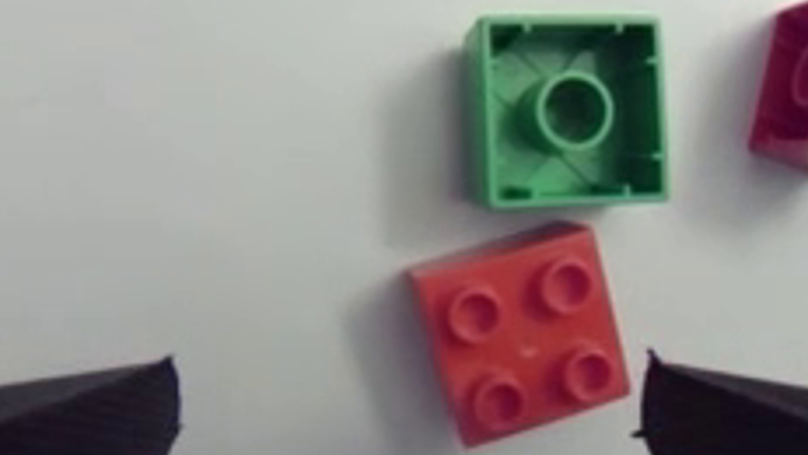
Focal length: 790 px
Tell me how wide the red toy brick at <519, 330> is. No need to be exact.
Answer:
The width of the red toy brick at <519, 330> is 3 cm.
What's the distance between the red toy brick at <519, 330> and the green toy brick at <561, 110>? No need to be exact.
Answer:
The green toy brick at <561, 110> lies at a distance from the red toy brick at <519, 330> of about 4 cm.
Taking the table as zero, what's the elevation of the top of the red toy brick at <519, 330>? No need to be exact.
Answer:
Measured up from the table, the highest point of the red toy brick at <519, 330> is at 2 cm.
